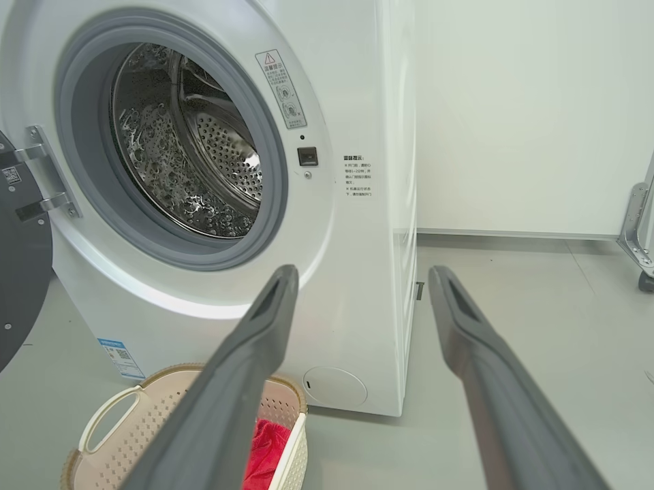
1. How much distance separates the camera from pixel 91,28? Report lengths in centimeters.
39.3 centimeters.
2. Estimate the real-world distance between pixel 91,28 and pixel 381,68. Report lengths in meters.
0.331 meters.
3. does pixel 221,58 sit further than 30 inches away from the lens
No.
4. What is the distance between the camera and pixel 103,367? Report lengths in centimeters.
78.3 centimeters.
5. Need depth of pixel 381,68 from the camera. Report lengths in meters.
0.315 meters.
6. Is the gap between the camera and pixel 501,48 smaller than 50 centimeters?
No.
